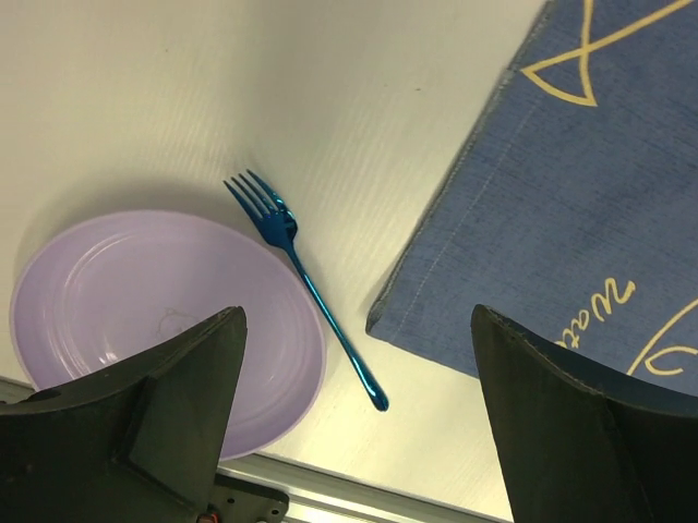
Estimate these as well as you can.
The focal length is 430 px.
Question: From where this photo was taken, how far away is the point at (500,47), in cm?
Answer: 23 centimeters

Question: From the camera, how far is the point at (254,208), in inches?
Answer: 10 inches

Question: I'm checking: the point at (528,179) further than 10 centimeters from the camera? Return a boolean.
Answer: true

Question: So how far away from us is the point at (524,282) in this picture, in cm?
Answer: 29 centimeters

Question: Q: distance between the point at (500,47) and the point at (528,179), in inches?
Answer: 3 inches

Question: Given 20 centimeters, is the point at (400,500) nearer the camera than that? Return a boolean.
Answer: false

